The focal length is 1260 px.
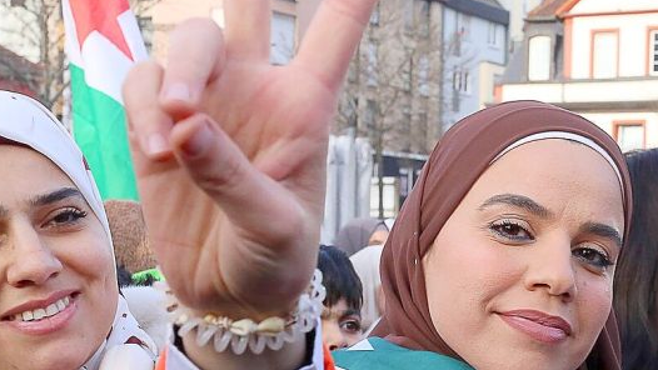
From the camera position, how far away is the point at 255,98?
1.60 m

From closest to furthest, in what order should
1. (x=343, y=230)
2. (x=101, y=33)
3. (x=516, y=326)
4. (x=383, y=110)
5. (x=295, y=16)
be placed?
(x=516, y=326), (x=101, y=33), (x=343, y=230), (x=383, y=110), (x=295, y=16)

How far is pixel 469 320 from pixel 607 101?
115 ft

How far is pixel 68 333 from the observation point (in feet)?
8.04

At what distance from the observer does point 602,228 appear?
90.7 inches

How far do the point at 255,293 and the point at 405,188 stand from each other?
34.3 m

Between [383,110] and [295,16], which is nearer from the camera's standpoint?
[383,110]

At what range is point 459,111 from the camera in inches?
1763

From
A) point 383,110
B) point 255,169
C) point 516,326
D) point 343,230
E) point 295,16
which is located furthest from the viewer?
point 295,16

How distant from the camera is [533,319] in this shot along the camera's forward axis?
7.39ft

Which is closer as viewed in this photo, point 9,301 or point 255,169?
point 255,169

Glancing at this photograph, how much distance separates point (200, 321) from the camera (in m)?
1.62

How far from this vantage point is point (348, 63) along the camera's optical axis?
5.36 feet

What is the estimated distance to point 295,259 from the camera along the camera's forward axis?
5.14 feet

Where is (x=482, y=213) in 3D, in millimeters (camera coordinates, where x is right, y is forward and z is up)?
(283, 2311, -52)

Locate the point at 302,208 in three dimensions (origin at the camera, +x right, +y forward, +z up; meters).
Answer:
(-0.03, 1.59, -0.03)

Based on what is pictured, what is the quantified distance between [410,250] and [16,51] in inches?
1185

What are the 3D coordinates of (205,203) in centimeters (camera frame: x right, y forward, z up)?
(-15, 158, -2)

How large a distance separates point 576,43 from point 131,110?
37496mm

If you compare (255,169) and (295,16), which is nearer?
(255,169)

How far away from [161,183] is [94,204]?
106 centimetres

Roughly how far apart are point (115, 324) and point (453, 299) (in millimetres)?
729

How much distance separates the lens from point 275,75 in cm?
161
